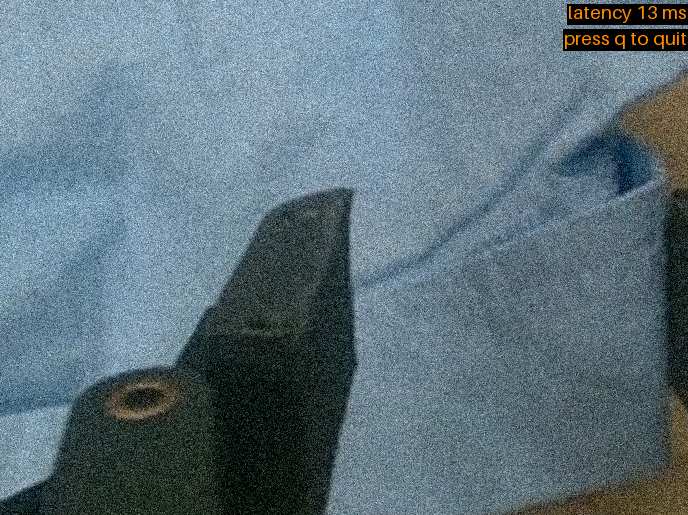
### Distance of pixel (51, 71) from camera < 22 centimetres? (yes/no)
yes

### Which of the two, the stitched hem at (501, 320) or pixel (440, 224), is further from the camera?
pixel (440, 224)

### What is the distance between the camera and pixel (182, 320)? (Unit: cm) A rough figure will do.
15 centimetres

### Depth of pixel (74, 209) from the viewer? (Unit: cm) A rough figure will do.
17 centimetres

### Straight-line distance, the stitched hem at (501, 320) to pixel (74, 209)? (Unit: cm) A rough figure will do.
10 centimetres

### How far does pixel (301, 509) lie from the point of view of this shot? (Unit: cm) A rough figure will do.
8 centimetres

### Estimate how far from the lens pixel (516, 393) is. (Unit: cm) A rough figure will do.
10 centimetres

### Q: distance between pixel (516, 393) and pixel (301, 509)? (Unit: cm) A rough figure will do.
3 centimetres

